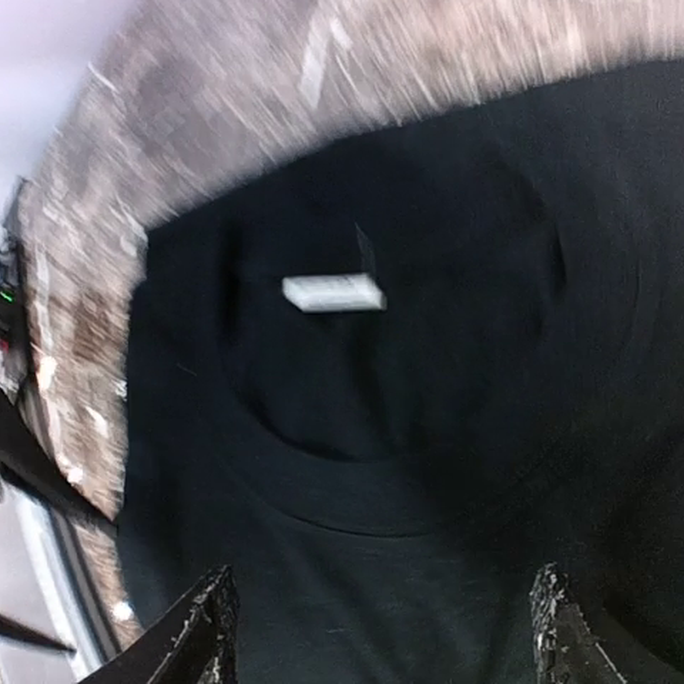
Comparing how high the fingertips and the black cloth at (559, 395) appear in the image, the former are lower.
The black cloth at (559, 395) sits 82 mm from the gripper's fingertips.
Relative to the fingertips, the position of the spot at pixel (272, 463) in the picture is higher.
